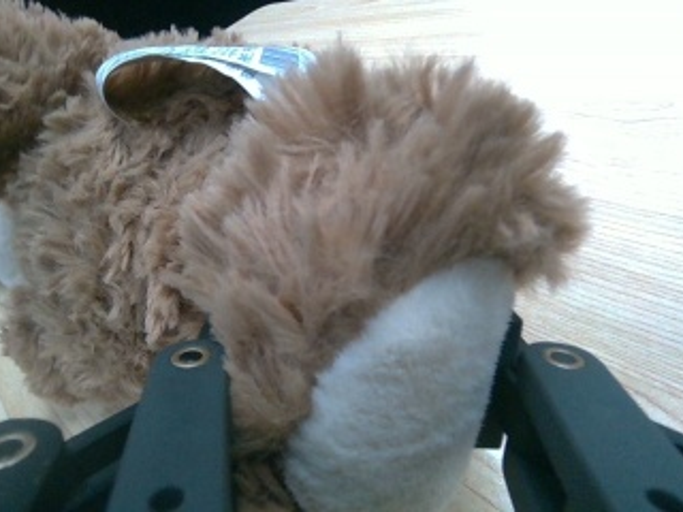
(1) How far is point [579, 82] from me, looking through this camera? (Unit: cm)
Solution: 26.6 centimetres
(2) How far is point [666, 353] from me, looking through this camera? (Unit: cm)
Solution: 14.5 centimetres
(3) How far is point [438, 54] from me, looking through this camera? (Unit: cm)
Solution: 35.0 centimetres
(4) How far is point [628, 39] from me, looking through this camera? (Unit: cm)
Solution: 28.3 centimetres
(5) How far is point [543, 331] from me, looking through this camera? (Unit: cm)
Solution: 16.1 centimetres
